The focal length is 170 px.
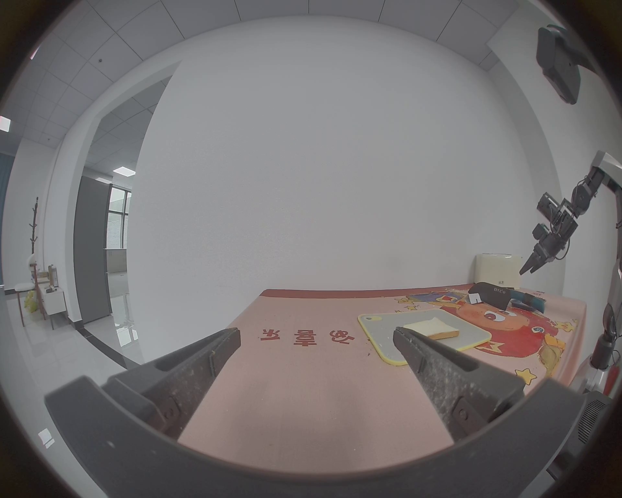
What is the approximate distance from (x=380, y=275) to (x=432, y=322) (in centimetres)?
35.7

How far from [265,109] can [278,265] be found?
0.725m

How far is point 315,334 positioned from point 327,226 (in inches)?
17.15

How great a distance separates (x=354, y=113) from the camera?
0.652 metres

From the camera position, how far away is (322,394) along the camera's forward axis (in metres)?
0.161

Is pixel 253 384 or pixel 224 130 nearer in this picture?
pixel 253 384

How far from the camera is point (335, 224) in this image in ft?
2.171

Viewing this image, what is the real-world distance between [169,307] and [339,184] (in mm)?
978

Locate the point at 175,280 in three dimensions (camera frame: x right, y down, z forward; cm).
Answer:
(-63.9, 14.7, 64.4)

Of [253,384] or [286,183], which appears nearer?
[253,384]

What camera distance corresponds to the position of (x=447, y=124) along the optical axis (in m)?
0.660

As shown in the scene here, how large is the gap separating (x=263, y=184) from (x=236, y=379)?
0.652m

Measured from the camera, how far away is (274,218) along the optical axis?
0.653 m

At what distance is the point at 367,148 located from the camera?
657 millimetres

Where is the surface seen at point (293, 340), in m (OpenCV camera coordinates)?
(-0.035, 0.168, 0.289)

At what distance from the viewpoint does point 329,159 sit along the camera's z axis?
0.653 metres

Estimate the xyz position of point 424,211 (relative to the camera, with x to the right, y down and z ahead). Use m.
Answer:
(0.501, -0.172, 0.668)

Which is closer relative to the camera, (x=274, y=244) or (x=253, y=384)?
(x=253, y=384)

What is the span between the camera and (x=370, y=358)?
0.754 feet

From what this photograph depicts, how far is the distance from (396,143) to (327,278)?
696 millimetres

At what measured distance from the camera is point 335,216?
661mm
